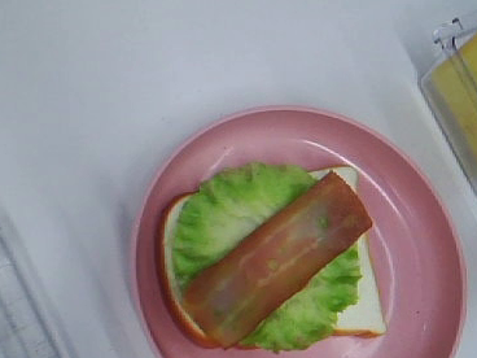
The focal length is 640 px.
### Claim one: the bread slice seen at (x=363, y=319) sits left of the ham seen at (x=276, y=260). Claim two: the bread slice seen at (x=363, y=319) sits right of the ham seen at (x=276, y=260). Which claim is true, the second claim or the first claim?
the second claim

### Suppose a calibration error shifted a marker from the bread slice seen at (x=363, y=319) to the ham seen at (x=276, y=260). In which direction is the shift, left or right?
left

